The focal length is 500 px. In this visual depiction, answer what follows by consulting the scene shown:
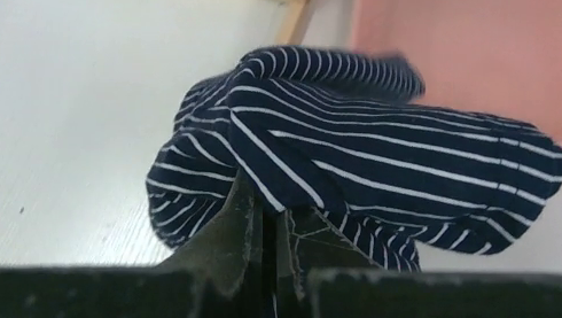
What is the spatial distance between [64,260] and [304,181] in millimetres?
334

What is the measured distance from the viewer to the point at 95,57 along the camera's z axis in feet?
1.430

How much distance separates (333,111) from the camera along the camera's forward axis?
0.146 m

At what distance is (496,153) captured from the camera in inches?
5.65

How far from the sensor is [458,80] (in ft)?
1.384

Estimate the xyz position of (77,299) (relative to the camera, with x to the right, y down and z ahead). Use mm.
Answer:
(-14, 9, 34)

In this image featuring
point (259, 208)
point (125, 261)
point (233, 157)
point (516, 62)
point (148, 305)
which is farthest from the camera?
point (516, 62)

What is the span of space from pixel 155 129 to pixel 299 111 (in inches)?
11.90

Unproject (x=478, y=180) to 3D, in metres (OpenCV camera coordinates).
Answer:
(0.056, 0.006, 0.141)

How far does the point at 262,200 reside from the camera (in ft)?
0.373

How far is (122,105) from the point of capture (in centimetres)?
42.5

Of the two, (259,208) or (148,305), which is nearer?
(148,305)

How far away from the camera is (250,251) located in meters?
0.085

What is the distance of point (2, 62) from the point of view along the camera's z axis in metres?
0.437

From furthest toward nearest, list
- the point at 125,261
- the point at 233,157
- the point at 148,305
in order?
the point at 125,261
the point at 233,157
the point at 148,305

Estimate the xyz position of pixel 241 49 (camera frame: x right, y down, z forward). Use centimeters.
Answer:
(-3.5, -9.7, 43.4)

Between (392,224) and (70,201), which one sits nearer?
(392,224)

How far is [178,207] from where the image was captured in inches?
5.80

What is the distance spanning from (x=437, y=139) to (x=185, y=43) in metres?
0.336

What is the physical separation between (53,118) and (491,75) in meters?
0.379

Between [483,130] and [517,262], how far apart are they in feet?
0.937

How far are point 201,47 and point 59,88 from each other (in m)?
0.130

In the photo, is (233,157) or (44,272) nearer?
(44,272)
